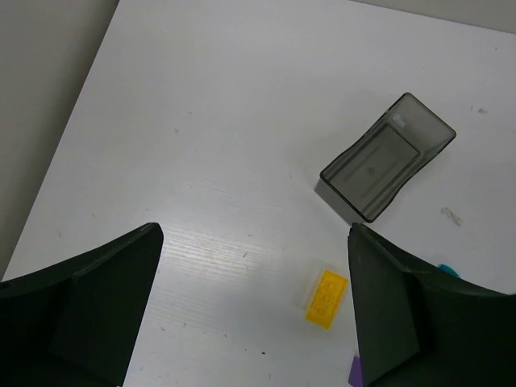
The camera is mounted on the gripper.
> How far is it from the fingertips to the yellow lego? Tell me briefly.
Looks like 26.0 centimeters.
